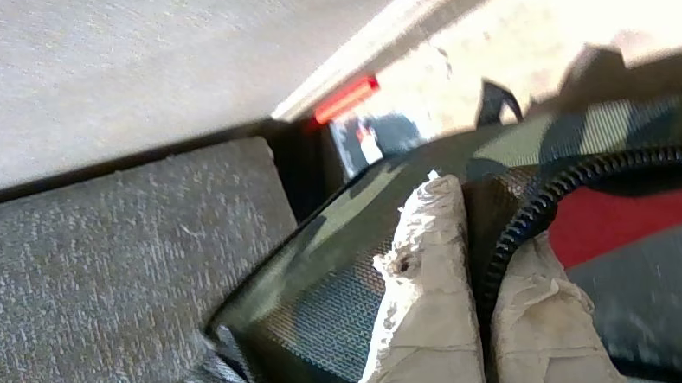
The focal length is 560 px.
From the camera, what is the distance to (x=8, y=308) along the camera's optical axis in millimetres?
619

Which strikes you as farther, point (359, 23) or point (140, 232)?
point (140, 232)

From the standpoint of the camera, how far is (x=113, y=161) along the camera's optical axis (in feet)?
2.281

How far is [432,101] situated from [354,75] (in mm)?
103

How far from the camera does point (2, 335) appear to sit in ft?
2.010

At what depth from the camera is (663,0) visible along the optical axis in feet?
1.010

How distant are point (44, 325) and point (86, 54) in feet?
1.290

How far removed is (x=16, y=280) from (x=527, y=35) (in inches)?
22.14

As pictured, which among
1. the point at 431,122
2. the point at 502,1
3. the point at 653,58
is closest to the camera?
the point at 653,58

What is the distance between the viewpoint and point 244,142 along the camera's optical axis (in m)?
0.728

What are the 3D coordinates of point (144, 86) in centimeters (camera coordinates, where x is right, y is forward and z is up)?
(-14.3, 44.4, 7.7)

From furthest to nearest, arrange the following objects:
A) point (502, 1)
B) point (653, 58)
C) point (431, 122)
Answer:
1. point (431, 122)
2. point (502, 1)
3. point (653, 58)

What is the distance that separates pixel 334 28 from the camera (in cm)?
46.5

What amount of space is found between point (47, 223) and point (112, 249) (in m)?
0.068

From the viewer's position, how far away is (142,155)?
0.703m

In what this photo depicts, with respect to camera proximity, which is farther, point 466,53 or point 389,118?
point 389,118

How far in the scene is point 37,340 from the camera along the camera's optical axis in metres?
0.621

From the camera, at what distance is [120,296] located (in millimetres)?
652

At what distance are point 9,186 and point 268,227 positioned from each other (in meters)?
0.274

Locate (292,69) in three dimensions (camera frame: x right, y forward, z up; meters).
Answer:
(-0.044, 0.551, 0.115)

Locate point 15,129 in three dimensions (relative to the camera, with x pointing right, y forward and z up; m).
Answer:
(-0.238, 0.452, 0.045)

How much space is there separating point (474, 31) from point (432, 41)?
6.3 centimetres
